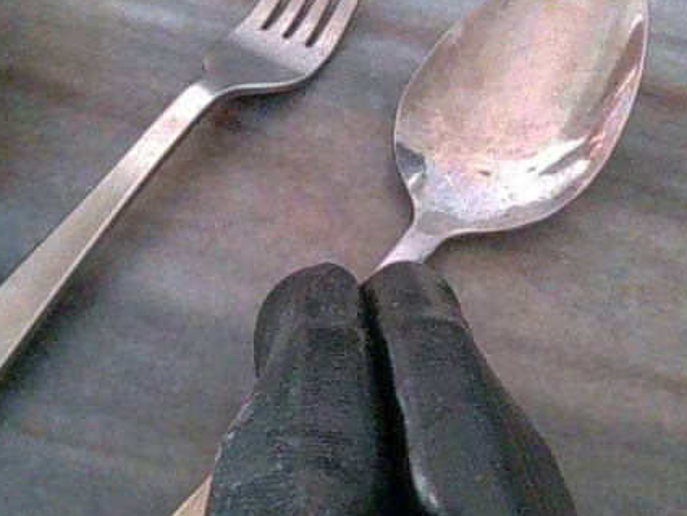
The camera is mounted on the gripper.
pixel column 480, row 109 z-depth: 5 inches.
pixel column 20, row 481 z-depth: 3 inches.
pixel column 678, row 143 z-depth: 5 inches.
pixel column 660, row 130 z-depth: 5 inches.
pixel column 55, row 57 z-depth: 5 inches.
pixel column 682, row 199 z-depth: 5 inches.
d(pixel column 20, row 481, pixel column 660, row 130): 5 inches.
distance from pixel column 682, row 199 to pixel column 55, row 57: 5 inches.
